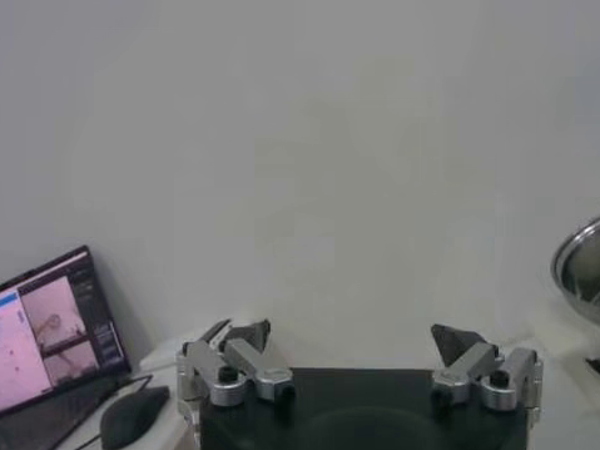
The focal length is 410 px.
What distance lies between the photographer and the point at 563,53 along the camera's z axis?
549 millimetres

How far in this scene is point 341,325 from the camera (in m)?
0.720

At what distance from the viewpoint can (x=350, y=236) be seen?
2.247 ft

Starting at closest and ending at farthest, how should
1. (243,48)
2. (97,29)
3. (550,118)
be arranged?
(550,118) → (243,48) → (97,29)

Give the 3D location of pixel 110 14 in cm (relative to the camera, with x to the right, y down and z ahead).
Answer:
(-31.4, -35.0, 71.5)

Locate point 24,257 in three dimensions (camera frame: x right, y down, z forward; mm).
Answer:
(-541, 64, 857)

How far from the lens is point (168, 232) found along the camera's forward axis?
0.767 meters

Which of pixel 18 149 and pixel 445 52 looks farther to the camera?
pixel 18 149

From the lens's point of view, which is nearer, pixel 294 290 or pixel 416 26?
pixel 416 26

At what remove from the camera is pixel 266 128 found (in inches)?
26.97

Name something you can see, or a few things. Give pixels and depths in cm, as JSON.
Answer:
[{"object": "laptop", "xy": [39, 329], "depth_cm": 83.5}]

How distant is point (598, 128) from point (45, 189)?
946mm

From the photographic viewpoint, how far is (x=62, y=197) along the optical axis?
0.808 m

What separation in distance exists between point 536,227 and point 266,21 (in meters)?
0.529

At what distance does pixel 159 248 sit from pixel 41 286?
253 mm

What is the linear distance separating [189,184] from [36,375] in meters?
0.493

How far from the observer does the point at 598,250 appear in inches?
16.46

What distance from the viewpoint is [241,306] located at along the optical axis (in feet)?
2.493
